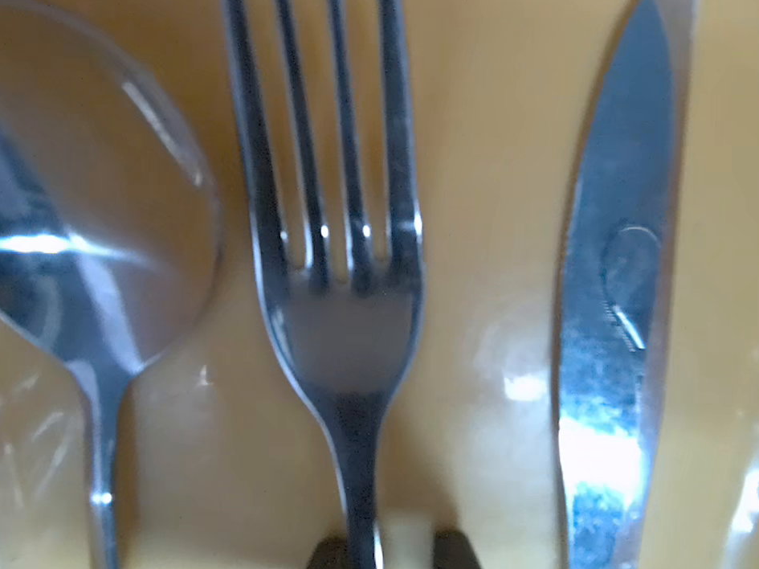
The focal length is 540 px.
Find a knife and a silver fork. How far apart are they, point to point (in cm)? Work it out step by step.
Knife: at (615, 273), depth ≈ 7.9 cm
Silver fork: at (342, 326), depth ≈ 7.7 cm
Difference across the image ≈ 4.0 cm
Depth difference = 7.9 - 7.7 = 0.2 cm
Straight-line distance = √(difference across the image² + depth difference²) = √(4.0² + 0.2²) = 4.0 cm
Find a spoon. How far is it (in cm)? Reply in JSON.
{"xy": [75, 280], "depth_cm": 6.8}
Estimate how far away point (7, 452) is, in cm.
8.3
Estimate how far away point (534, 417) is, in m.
0.087
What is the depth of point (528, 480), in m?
0.092
